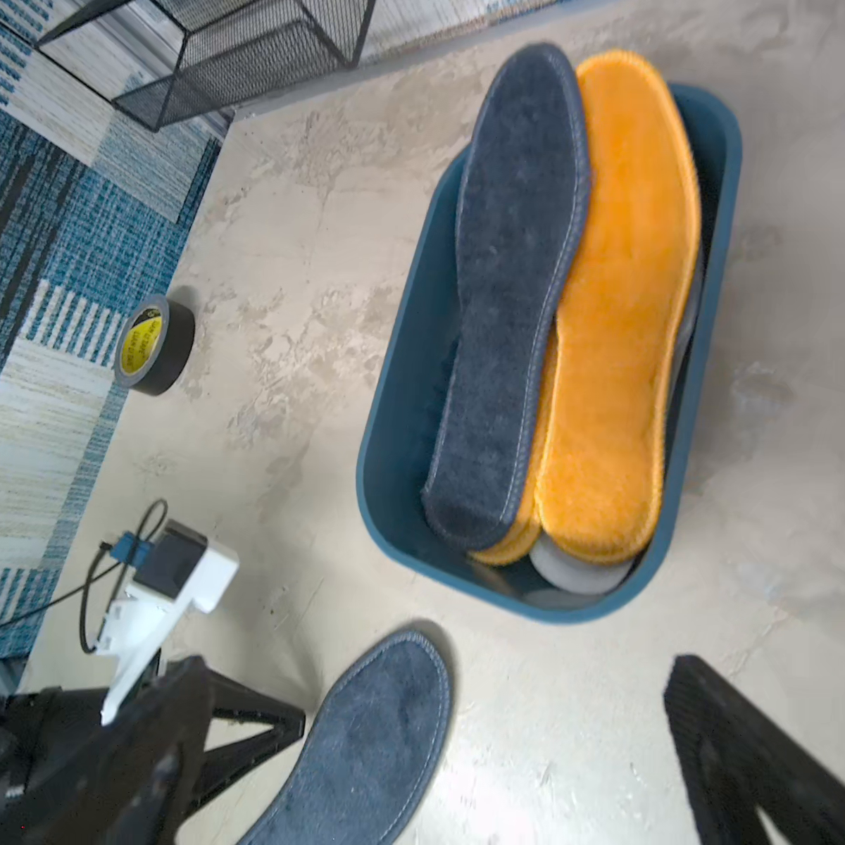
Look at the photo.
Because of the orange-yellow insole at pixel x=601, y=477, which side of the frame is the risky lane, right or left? Right.
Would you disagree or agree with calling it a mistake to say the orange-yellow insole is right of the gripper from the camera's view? Disagree.
